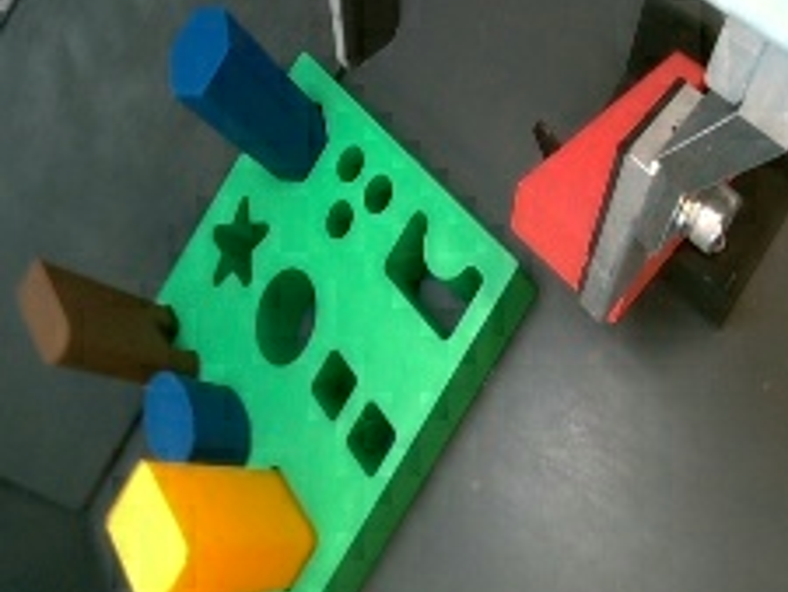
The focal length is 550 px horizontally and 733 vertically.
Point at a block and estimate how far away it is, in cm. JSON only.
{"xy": [183, 537], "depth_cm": 25.4}
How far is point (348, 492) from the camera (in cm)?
33.6
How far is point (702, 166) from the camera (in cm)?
10.1
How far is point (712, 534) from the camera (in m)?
0.299
